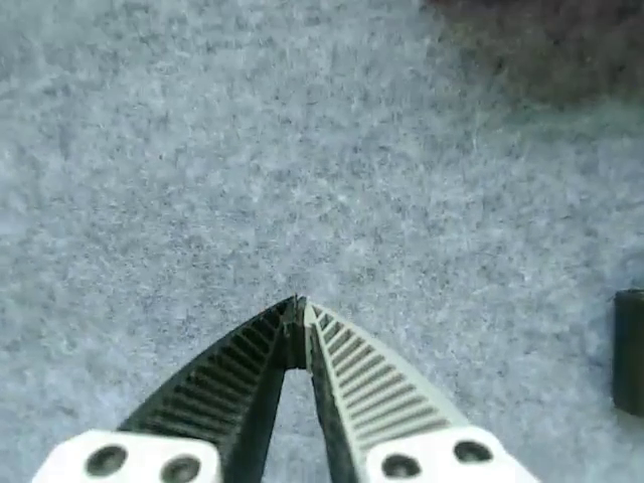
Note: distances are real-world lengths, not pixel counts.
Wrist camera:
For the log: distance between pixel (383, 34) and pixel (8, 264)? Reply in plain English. Taking depth into account, pixel (383, 34) and pixel (8, 264) are 14.8 cm apart.
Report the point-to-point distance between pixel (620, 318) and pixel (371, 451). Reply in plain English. From pixel (620, 318) to pixel (371, 451) it is 9.8 cm.
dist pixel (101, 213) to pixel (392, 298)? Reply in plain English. The distance from pixel (101, 213) to pixel (392, 298) is 10.1 cm.
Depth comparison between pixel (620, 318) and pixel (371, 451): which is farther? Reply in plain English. Measured from the camera, the farther of pixel (620, 318) and pixel (371, 451) is pixel (620, 318).
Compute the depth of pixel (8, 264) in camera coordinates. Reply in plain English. The depth of pixel (8, 264) is 15.8 cm.
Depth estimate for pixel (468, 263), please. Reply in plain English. The range from the camera to pixel (468, 263) is 14.2 cm.
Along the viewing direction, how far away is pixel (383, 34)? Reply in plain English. Seen from the camera, pixel (383, 34) lies at a depth of 14.1 cm.
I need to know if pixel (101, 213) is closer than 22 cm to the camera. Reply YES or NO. YES
